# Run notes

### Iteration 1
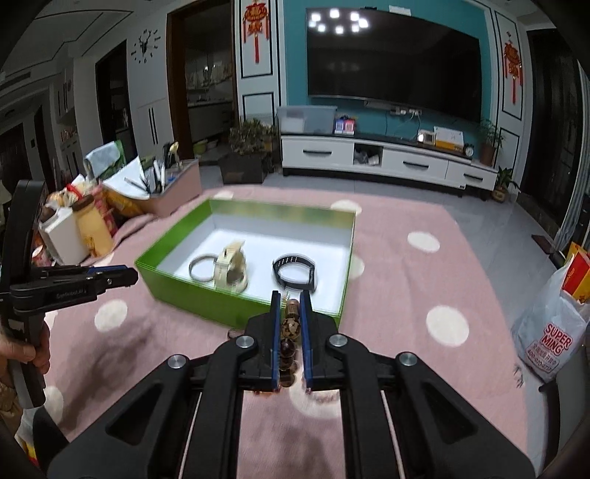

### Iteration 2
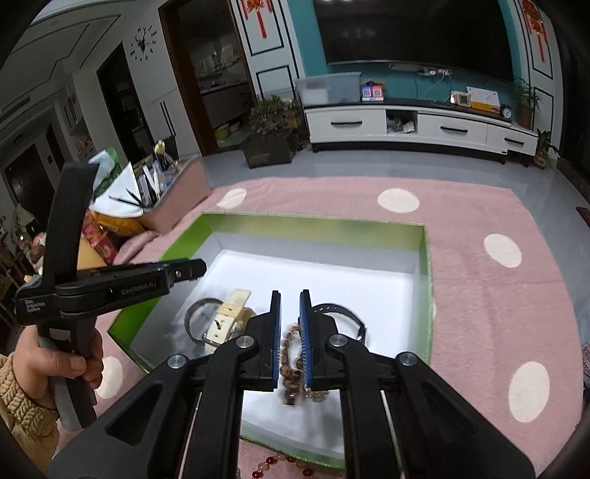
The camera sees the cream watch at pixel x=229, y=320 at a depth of 0.2 m.
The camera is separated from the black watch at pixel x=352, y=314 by 0.2 m.
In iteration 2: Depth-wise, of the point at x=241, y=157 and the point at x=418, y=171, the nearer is the point at x=418, y=171.
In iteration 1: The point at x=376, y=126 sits 1.8 m from the camera.
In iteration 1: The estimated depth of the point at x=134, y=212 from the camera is 0.5 m.
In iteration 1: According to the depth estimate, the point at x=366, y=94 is 1.6 m from the camera.
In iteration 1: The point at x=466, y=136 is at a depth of 1.5 m.
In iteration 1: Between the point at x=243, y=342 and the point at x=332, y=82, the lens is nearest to the point at x=243, y=342.
